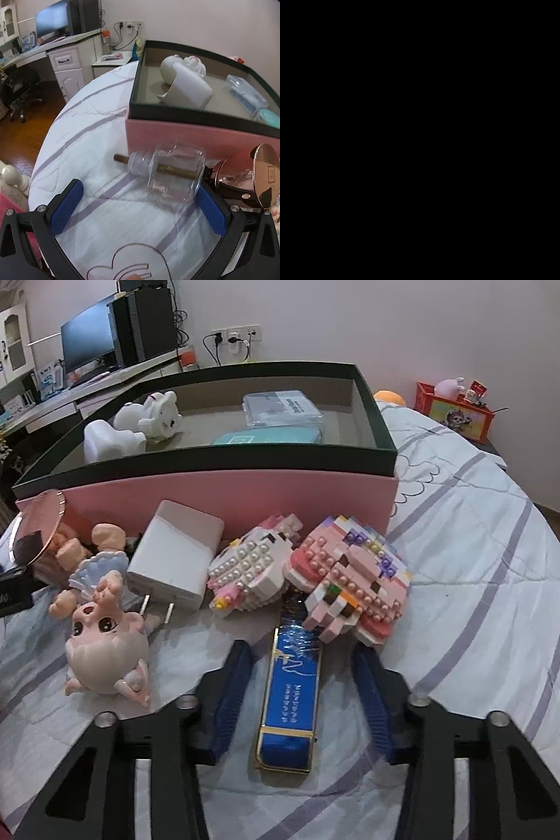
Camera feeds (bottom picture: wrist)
From this vantage point, how far off is the blue rectangular case at pixel 292,700? ~9.6 cm.
What would you say the width of the blue rectangular case at pixel 292,700 is? ~1.9 cm.
